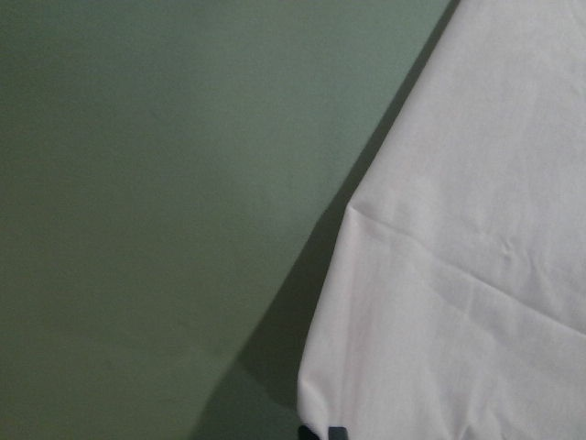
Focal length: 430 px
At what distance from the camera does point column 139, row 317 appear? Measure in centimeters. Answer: 19.0 cm.
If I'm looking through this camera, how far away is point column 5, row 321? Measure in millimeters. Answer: 183 mm.
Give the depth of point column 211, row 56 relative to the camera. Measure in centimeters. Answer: 19.9 cm.
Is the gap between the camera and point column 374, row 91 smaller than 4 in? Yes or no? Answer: No.
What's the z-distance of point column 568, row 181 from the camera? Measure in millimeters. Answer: 217 mm.
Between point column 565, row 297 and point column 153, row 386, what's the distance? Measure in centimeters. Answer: 20.3 cm.
